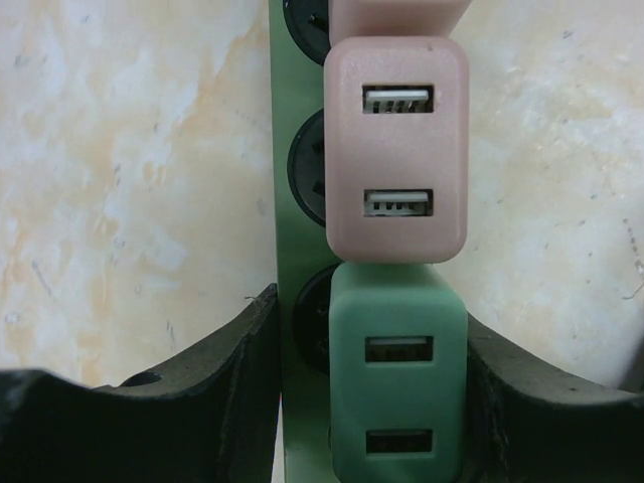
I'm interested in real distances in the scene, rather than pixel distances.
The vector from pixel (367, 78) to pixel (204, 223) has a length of 110 mm.
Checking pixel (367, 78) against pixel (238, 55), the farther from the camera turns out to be pixel (238, 55).
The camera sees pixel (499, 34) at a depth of 138 mm.
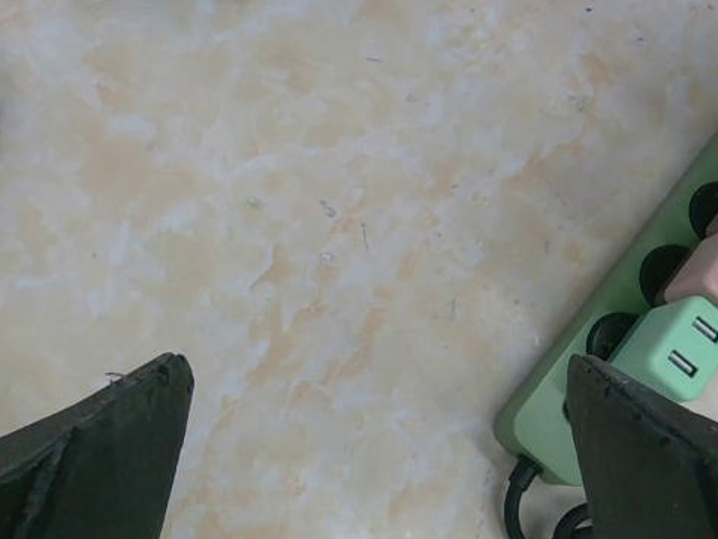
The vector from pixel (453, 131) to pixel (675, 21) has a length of 155 mm.
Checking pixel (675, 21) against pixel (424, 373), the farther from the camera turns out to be pixel (675, 21).
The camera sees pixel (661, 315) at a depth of 265 mm.
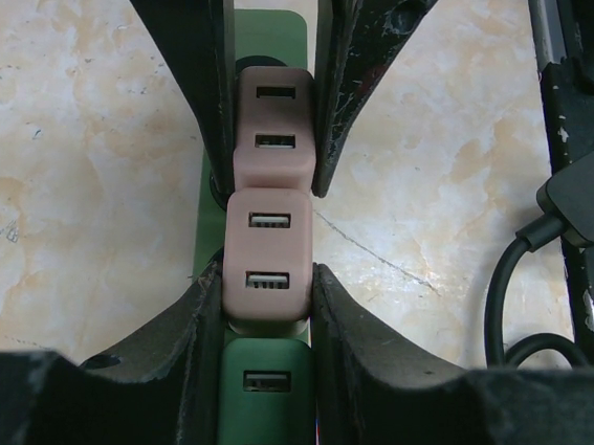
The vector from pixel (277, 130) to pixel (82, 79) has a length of 167 mm.
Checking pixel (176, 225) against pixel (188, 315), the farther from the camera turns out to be pixel (176, 225).
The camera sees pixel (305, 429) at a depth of 112 mm.
